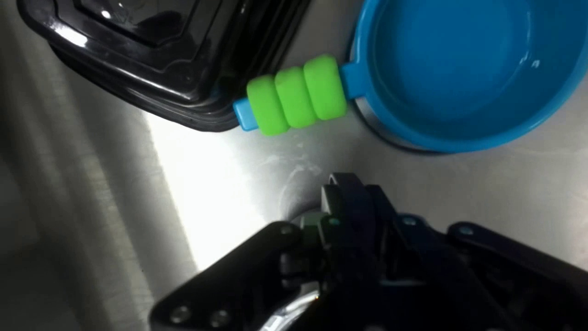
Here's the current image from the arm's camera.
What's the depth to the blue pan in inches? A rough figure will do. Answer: 8 inches.
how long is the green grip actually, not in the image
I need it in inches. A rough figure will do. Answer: 2 inches.
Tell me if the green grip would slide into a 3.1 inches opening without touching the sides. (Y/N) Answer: Y.
